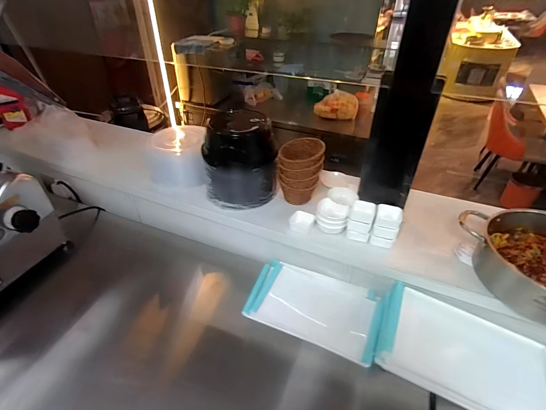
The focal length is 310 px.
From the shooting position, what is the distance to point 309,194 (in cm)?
98.1

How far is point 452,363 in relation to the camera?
88.2 cm

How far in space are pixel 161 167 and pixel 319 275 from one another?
67.5 cm

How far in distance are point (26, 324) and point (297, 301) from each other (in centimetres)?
91.4

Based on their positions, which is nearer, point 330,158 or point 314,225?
point 314,225

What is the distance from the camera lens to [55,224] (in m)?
0.975

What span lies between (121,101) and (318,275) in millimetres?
1842

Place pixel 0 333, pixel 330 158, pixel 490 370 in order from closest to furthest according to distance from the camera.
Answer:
pixel 490 370, pixel 0 333, pixel 330 158

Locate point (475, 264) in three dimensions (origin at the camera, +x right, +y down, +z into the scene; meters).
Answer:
(0.488, 0.143, 0.778)

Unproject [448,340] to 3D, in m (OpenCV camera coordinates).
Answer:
(0.499, 0.386, 0.916)

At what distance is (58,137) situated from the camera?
141.7 cm

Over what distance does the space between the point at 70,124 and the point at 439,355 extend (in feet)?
5.646

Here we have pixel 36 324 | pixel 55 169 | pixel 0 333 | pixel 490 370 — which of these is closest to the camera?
pixel 490 370

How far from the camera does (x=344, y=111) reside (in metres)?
2.518

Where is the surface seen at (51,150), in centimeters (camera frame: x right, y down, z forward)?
(-103.1, -25.5, 140.6)

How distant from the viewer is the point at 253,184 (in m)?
0.967

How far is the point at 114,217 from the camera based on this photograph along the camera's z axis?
1346 millimetres

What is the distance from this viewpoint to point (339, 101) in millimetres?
2495

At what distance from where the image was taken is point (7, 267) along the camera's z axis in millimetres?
863

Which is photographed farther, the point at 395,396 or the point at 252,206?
the point at 395,396

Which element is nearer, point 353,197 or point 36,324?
point 353,197

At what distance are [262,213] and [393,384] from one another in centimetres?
80.7

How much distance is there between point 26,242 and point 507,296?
124.1 cm
